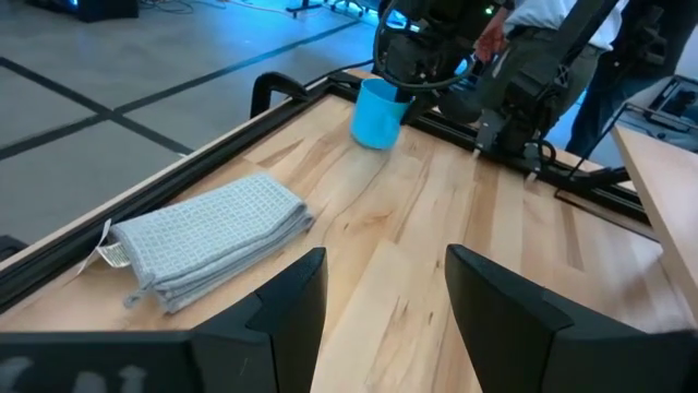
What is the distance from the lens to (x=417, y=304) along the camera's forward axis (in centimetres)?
36.9

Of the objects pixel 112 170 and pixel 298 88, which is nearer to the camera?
pixel 298 88

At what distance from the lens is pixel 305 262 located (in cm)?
9.2

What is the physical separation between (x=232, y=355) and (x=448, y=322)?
0.353 meters

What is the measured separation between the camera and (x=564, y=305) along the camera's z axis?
2.64 inches

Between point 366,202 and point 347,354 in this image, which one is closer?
point 347,354

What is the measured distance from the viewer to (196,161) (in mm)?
428

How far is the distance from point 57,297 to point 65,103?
214.6 cm

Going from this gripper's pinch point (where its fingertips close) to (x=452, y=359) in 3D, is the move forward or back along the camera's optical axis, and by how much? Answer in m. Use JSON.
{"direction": "forward", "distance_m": 0.219}

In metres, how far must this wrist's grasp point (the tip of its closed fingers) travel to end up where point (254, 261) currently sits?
0.269

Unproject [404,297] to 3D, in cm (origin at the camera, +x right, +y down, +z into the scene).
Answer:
(5.4, 10.2, 37.1)

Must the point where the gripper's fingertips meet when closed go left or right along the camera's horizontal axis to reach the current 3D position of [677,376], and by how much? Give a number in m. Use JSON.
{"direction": "right", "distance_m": 0.025}

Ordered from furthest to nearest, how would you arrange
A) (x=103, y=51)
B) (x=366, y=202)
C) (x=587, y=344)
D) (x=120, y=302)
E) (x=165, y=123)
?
(x=103, y=51) > (x=165, y=123) > (x=366, y=202) > (x=120, y=302) > (x=587, y=344)

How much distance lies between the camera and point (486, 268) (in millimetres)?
88

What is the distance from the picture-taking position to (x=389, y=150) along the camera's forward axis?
599 mm

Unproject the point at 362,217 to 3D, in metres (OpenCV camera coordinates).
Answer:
(0.013, 0.022, 0.452)

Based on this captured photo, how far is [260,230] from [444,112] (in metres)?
0.286

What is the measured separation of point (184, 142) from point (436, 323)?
184.5cm

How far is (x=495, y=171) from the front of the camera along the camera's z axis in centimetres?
63.2

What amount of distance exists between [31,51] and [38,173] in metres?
1.287

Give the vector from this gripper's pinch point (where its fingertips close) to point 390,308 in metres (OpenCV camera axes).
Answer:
(0.029, 0.090, 0.247)

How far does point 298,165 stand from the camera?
50.3 centimetres

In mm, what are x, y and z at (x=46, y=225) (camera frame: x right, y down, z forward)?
(-1130, 93, 1288)

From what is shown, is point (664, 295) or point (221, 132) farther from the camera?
point (221, 132)

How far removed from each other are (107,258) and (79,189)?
4.922 feet

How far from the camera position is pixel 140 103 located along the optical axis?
6.732ft

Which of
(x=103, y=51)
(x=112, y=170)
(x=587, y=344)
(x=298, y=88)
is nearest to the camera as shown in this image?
(x=587, y=344)
